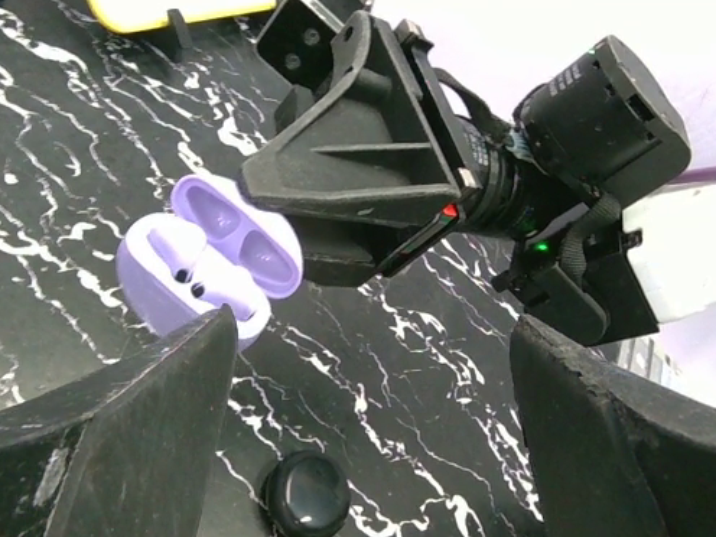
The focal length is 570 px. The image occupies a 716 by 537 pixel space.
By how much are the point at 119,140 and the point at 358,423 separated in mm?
252

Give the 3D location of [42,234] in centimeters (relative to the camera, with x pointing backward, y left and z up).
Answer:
(-32.4, 17.9, 1.9)

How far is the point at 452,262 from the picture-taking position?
0.539 metres

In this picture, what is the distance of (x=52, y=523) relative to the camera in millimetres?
70

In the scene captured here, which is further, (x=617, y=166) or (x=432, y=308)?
(x=432, y=308)

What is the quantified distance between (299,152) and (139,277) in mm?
65

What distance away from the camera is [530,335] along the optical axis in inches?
5.10

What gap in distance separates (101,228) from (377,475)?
0.754ft

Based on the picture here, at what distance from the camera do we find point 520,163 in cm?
28.0

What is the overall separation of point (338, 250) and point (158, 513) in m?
0.132

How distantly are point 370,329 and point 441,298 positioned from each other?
0.096m

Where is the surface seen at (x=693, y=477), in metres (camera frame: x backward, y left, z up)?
(-0.062, -0.038, -0.023)

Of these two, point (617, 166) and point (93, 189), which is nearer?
point (617, 166)

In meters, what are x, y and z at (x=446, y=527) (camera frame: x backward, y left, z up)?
(-0.371, -0.058, -0.170)

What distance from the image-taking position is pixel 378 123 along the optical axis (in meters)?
0.227

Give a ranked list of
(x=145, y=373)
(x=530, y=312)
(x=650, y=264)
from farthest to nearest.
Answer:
(x=530, y=312) → (x=650, y=264) → (x=145, y=373)

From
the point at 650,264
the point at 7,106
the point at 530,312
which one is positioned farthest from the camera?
the point at 7,106

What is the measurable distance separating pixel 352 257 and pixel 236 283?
6.6cm

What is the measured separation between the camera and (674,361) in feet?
2.209

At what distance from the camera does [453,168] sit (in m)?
0.222

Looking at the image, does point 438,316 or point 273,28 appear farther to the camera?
point 438,316

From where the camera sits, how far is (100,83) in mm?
410

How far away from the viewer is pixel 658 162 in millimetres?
257
